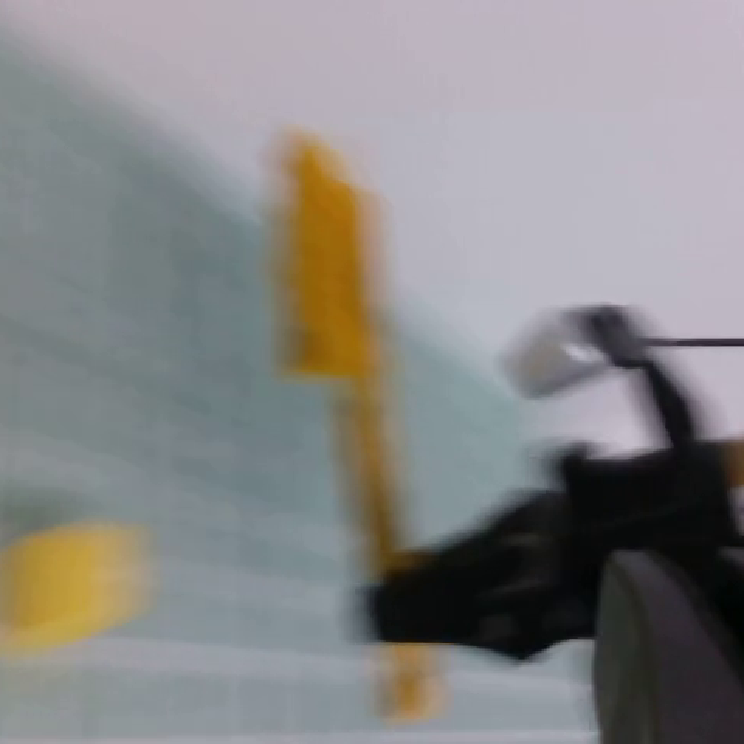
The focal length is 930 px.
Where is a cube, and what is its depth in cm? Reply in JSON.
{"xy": [67, 583], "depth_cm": 45.4}
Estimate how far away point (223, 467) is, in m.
0.62
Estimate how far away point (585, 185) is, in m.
0.73
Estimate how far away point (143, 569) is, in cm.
50.9
